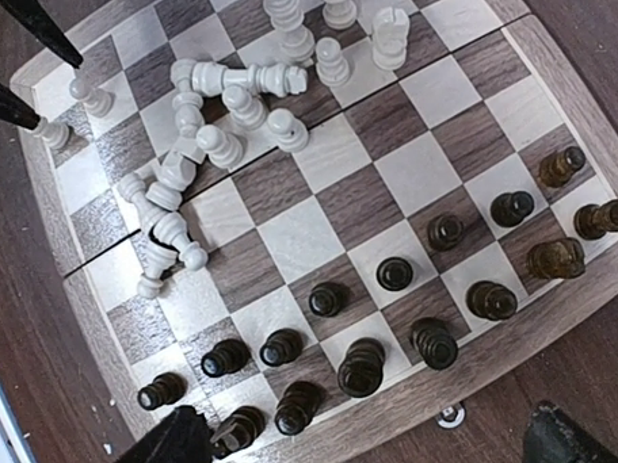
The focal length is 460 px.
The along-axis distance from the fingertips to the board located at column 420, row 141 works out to 5.4 in.
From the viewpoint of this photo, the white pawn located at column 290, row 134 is 7.8 in away.
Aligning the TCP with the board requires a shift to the right.
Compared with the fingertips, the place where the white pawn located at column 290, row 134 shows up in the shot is higher.
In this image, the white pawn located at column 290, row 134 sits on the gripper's left.
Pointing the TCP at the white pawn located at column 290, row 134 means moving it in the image up.
